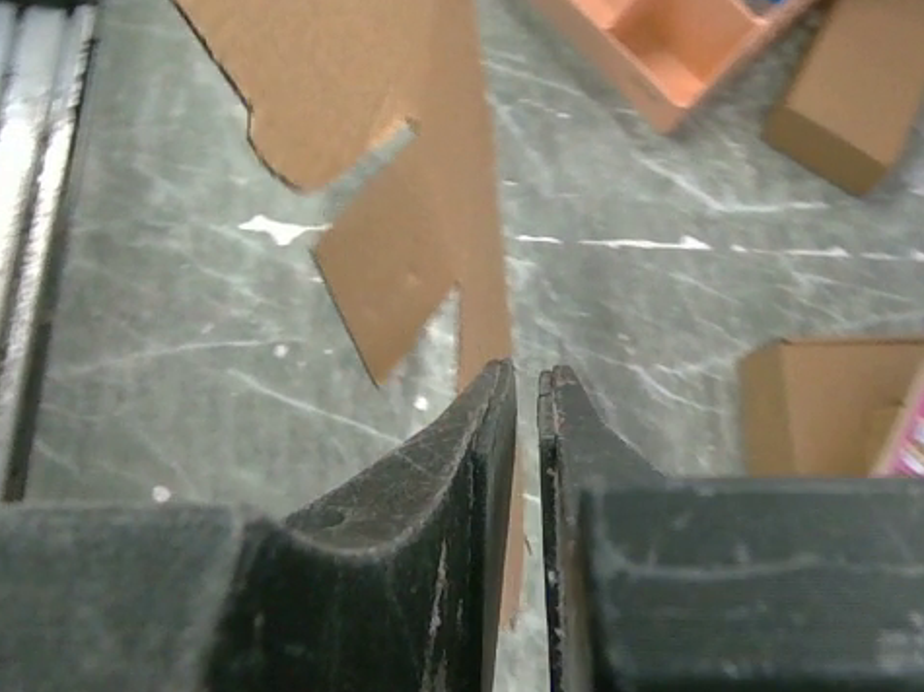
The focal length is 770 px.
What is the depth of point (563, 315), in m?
0.531
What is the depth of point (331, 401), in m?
0.482
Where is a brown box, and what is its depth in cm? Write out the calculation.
Pixel: (843, 121)
Opposite edges: (812, 46), (921, 106)
Apparent size = √((921 − 812)² + (106 − 46)²) = 124 px
Real size ≈ 9.7 cm
Distance from the camera = focal length × real size ÷ apparent size = 770 × 9.7 ÷ 124 = 60.2 cm
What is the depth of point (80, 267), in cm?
47.4
